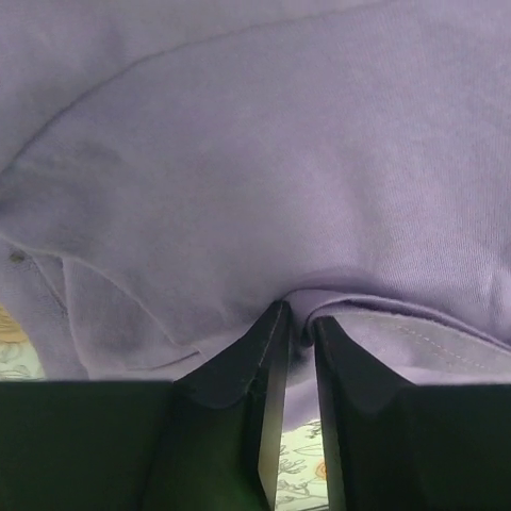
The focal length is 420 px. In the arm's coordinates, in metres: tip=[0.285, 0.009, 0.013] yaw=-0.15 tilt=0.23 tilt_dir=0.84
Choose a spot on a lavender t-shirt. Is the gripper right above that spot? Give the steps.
Lavender t-shirt: at (422, 170)
Where the gripper would land: (297, 309)
Error right in the picture: about 0.035 m
Error up in the picture: about 0.053 m
Picture right, in the arm's axes = (cos(yaw), sin(yaw)) = (cos(-0.15), sin(-0.15)) = (0.989, -0.149)
Picture up, in the arm's axes = (-sin(yaw), cos(yaw)) = (0.149, 0.989)
Move = error right * picture right + error up * picture up = 0.035 * (0.989, -0.149) + 0.053 * (0.149, 0.989) = (0.043, 0.047) m
Goal = tip + move = (0.285, 0.009) + (0.043, 0.047) = (0.328, 0.056) m
Length of the move = sqrt(0.043^2 + 0.047^2) = 0.064 m
Lined up (within 0.02 m)? 0.064 >= 0.02, so no
